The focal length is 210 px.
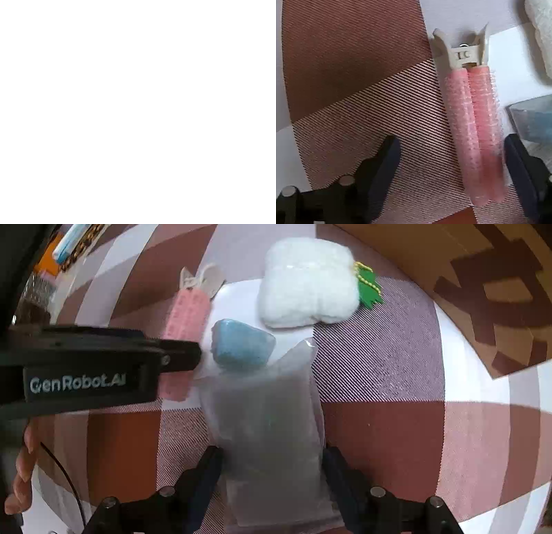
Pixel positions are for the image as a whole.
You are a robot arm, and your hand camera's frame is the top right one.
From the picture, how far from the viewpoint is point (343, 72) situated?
129mm

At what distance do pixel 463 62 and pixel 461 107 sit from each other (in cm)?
2.3

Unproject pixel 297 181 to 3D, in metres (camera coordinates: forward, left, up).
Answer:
(0.133, 0.087, -0.053)

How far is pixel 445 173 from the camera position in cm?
13.0

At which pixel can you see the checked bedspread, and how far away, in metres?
(338,25), 0.127 metres

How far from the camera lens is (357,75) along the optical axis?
0.129 m

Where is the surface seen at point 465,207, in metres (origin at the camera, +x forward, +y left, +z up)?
(0.131, -0.032, -0.066)

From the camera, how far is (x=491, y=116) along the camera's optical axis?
10.6cm

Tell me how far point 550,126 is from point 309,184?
0.160 meters

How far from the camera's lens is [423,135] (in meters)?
0.129

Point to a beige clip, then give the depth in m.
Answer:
[463,54], 0.105 m

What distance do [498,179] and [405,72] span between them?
0.084 metres

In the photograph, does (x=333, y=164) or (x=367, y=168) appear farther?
(x=333, y=164)

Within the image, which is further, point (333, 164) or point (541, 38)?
point (333, 164)

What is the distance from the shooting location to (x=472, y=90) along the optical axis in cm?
10.5

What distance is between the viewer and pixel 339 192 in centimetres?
7.8

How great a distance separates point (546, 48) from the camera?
0.351 ft

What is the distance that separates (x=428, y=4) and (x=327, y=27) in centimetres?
7.1
